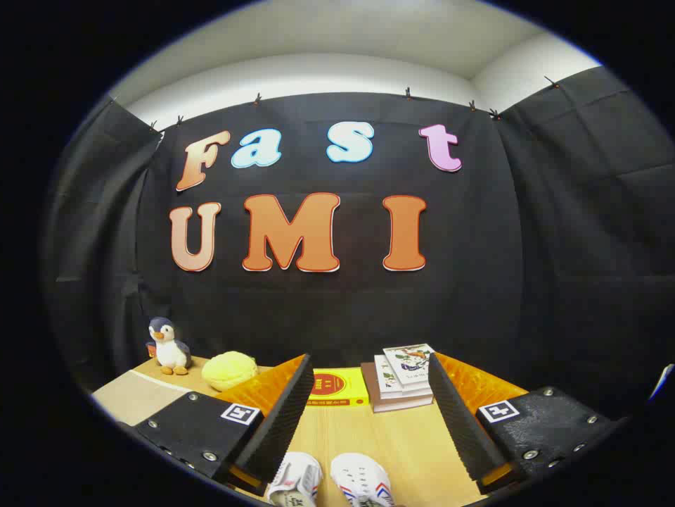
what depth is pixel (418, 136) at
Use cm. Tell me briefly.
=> Measured from the camera, pixel (418, 136) is 82.7 cm away.
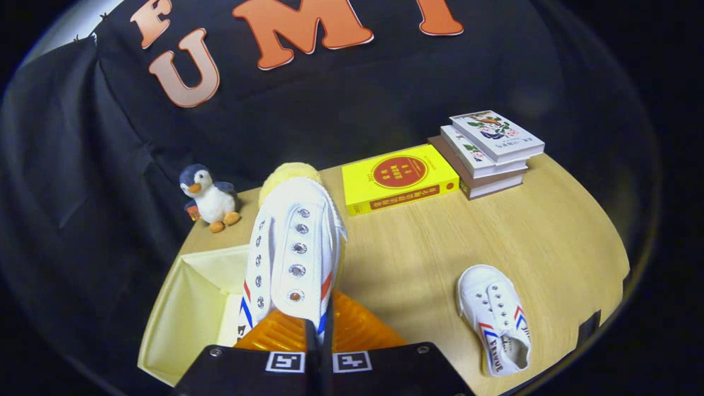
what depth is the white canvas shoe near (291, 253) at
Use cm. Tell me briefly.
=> Measured from the camera, the white canvas shoe near (291, 253) is 12.8 cm away.
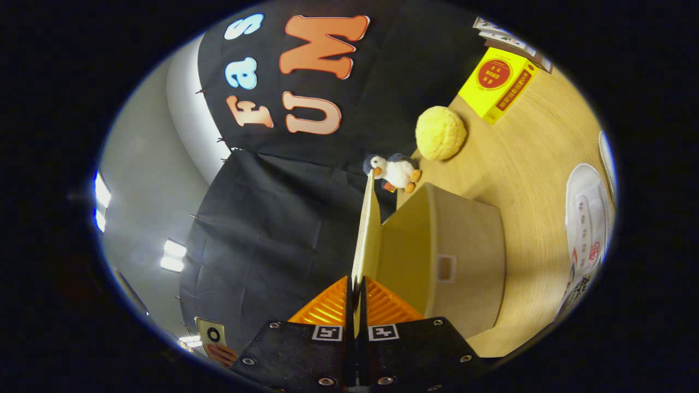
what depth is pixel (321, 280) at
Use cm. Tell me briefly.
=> Measured from the camera, pixel (321, 280) is 91.2 cm away.
